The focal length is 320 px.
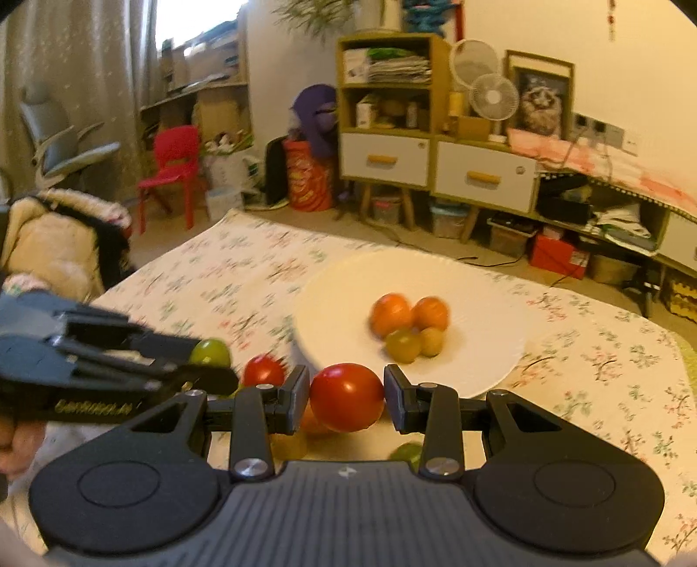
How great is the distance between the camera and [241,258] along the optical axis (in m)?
0.46

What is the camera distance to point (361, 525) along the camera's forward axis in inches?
1.56

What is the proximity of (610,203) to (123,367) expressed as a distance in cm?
130.2

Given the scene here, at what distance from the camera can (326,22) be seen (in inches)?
40.49

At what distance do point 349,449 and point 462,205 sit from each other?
3.757 feet

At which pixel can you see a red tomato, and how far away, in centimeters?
(346,397), 13.5 centimeters

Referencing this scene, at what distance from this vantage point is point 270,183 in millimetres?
1457

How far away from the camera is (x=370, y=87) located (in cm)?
103.5

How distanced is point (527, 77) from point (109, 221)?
1429 millimetres

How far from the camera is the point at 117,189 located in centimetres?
178.8

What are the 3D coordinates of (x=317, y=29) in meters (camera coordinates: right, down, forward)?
(-0.124, -1.182, 1.067)

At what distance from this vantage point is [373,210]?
4.464 feet

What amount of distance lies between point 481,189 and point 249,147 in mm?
1227

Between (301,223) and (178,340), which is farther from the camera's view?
(301,223)

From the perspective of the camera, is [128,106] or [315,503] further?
[128,106]

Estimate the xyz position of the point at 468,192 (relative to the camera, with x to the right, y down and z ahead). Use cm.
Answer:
(43.9, -37.2, 106.4)

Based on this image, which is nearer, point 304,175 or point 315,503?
point 315,503

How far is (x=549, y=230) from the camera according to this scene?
0.99 m
